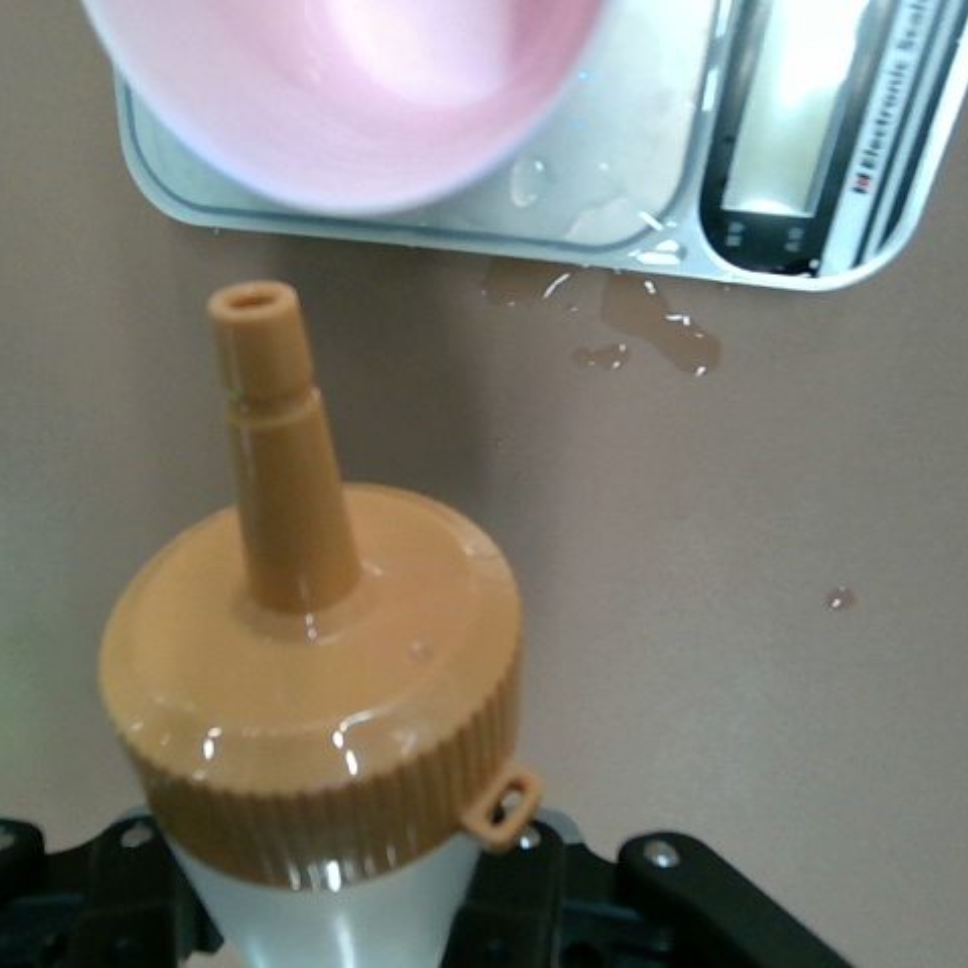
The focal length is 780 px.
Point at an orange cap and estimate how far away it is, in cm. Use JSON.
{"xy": [313, 686], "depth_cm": 8.6}
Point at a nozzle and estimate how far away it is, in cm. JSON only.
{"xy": [267, 394], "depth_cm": 7.8}
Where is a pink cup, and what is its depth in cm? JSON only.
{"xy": [357, 91], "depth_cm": 17.3}
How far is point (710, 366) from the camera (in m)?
0.233
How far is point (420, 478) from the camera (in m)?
0.272
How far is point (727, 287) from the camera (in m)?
0.222
